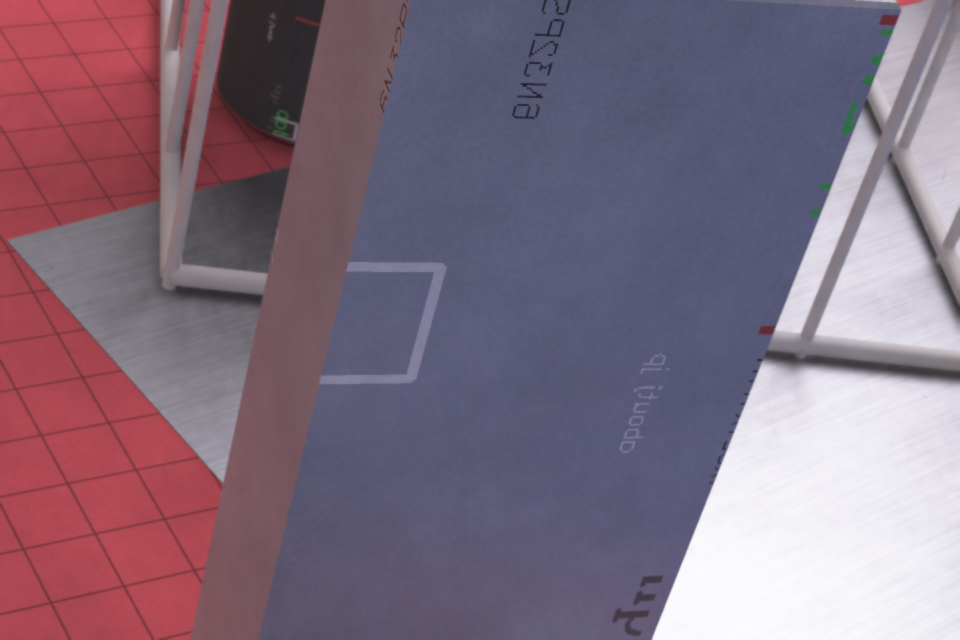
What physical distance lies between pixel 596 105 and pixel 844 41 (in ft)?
0.14

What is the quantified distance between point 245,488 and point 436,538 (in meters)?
0.04

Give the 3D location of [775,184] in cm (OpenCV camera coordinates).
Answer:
(4.9, -2.2, 36.4)

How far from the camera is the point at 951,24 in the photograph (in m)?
0.64

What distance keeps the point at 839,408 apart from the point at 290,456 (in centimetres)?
22.3

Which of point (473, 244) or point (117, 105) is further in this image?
point (117, 105)

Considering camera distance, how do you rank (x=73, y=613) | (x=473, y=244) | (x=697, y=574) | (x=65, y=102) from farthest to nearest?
(x=65, y=102) → (x=697, y=574) → (x=73, y=613) → (x=473, y=244)

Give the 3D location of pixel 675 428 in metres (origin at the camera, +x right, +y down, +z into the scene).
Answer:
(0.035, 0.020, 0.396)

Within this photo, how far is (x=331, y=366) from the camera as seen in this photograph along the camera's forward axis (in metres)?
0.36

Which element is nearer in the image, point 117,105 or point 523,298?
point 523,298

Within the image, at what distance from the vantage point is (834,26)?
346mm

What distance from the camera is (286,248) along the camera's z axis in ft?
1.26

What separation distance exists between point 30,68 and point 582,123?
297 mm

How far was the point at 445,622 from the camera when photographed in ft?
1.36

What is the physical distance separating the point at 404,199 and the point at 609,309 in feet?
0.15

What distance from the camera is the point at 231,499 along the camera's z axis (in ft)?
1.38

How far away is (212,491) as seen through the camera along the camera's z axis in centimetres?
49.0

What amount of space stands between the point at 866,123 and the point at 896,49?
0.05 metres

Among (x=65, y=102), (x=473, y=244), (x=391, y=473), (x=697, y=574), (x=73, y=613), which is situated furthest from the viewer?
(x=65, y=102)

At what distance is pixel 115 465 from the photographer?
1.607 feet

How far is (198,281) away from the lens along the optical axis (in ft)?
1.77

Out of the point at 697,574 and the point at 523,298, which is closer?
the point at 523,298

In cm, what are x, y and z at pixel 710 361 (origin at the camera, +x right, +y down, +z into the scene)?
(4.1, 0.7, 38.7)
